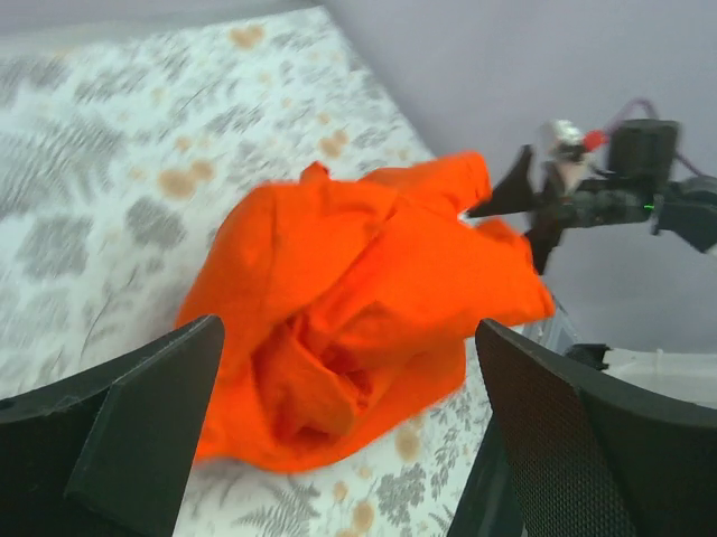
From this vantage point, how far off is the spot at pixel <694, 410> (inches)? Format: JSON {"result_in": 2.9}
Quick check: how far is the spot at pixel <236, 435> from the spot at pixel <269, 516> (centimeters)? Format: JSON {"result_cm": 13.2}
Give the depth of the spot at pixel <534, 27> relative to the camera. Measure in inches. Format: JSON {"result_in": 27.5}
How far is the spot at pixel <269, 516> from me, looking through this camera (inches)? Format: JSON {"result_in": 16.2}
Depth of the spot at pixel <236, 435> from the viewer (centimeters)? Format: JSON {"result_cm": 33.2}
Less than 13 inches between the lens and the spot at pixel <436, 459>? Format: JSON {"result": false}
